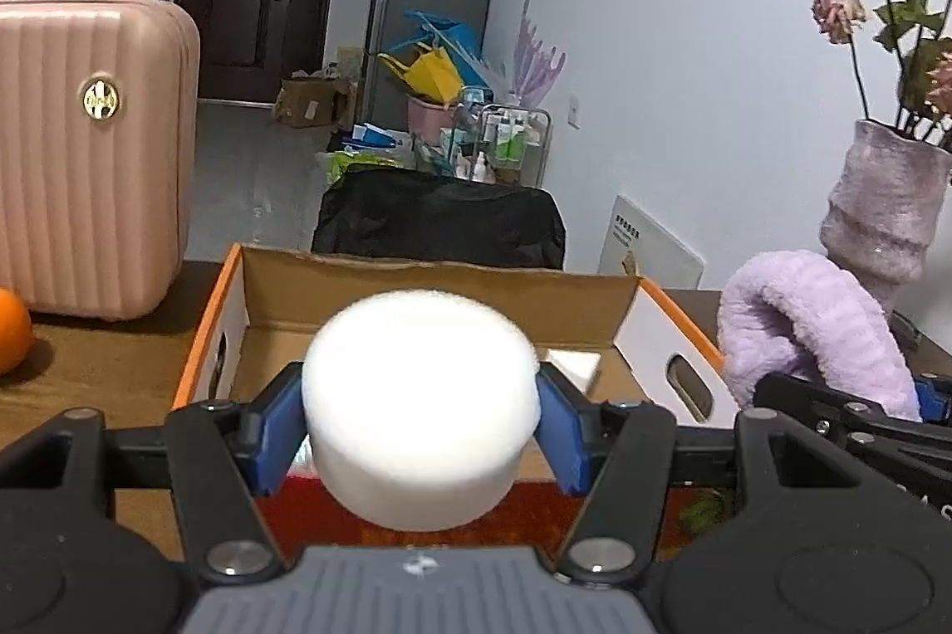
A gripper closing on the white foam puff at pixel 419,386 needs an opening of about 49 mm.
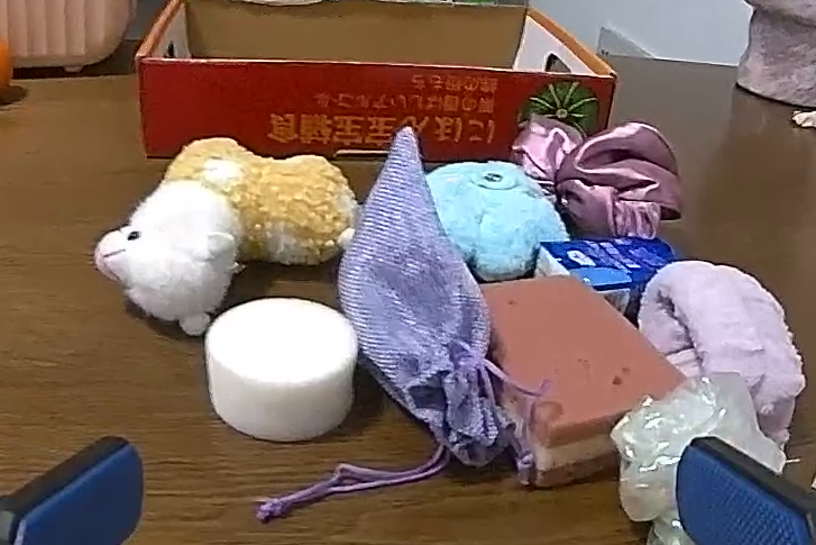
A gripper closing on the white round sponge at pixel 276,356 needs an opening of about 57 mm.
